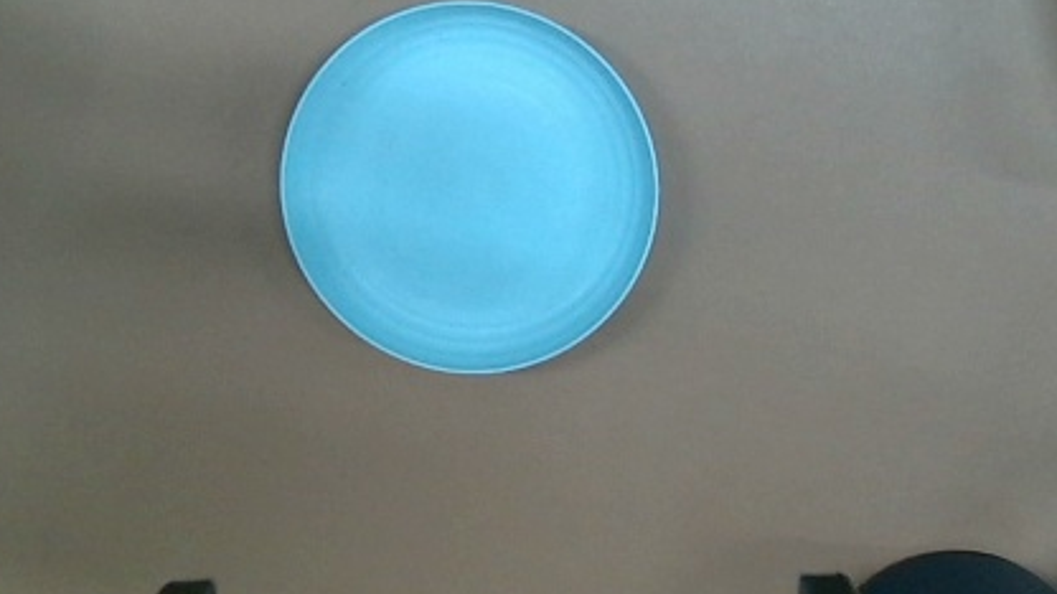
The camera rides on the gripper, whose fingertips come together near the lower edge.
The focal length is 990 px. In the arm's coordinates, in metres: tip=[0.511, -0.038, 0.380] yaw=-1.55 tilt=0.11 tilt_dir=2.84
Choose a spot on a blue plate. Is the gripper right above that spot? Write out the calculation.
Blue plate: pixel (466, 171)
Spot straight below the gripper: (574, 190)
Error right in the image ≈ -0.059 m
Error up in the image ≈ 0.011 m
Image right, in the arm's axes = (cos(yaw), sin(yaw)) = (cos(-1.55), sin(-1.55)) = (0.021, -1.000)
Image up, in the arm's axes = (-sin(yaw), cos(yaw)) = (1.000, 0.021)
Move = error right × image right + error up × image up = -0.059 × (0.021, -1.000) + 0.011 × (1.000, 0.021) = (0.010, 0.059) m
Goal = tip + move = (0.511, -0.038) + (0.010, 0.059) = (0.521, 0.021) m
Distance to move = √(0.010² + 0.059²) = 0.060 m
Lined up (within 0.02 m)? 0.060 ≥ 0.02, so no
